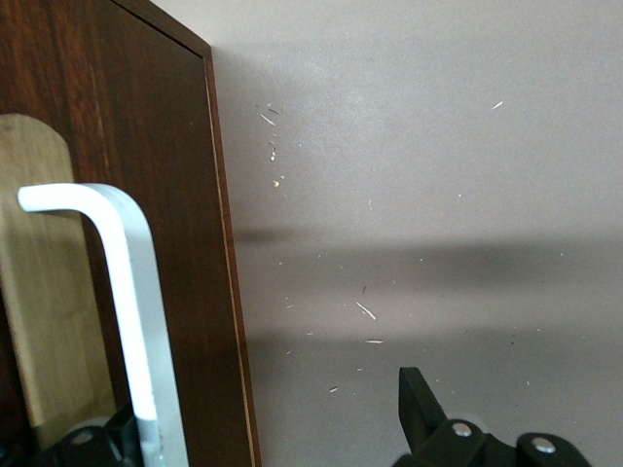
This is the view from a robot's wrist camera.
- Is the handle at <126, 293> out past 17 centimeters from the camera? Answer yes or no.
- No
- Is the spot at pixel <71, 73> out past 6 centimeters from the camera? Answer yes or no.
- Yes
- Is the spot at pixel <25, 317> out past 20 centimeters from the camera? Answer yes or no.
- No
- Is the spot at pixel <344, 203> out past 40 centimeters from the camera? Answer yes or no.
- No
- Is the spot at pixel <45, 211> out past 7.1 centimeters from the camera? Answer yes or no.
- Yes
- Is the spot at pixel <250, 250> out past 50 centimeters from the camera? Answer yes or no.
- No
